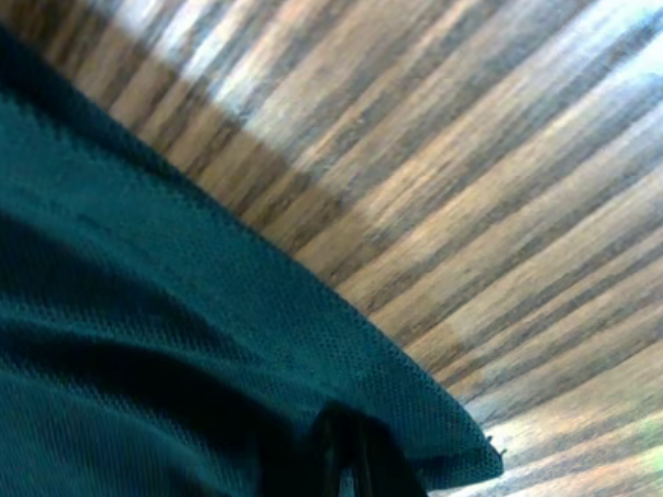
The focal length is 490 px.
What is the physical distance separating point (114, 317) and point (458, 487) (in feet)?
0.244

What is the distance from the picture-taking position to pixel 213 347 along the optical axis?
0.084 meters

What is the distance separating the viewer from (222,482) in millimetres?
100

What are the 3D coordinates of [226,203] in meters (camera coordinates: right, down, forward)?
(-0.015, -0.006, 0.071)

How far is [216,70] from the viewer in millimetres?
61

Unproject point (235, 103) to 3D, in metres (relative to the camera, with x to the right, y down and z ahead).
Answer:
(-0.012, -0.018, 0.063)

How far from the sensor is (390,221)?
0.234ft

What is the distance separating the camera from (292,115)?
63 mm

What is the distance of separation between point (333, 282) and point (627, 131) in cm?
4.7

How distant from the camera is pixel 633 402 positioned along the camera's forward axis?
0.092 m

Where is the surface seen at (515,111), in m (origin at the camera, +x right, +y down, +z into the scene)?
(0.024, -0.018, 0.062)

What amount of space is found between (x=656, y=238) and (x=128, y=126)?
7.7 cm

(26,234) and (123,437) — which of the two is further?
(123,437)

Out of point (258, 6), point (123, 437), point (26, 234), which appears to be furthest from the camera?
point (123, 437)

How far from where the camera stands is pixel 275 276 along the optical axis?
0.076 meters

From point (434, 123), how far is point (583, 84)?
1.9 cm

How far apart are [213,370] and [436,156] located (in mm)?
54

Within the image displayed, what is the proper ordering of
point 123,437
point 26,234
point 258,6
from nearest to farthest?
point 258,6 < point 26,234 < point 123,437

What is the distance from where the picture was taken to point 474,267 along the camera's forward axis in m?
0.075

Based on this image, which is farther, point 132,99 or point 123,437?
point 123,437

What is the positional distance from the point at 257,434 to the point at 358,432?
29 millimetres

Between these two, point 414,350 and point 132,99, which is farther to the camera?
point 414,350

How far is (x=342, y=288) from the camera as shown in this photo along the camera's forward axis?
7.9cm
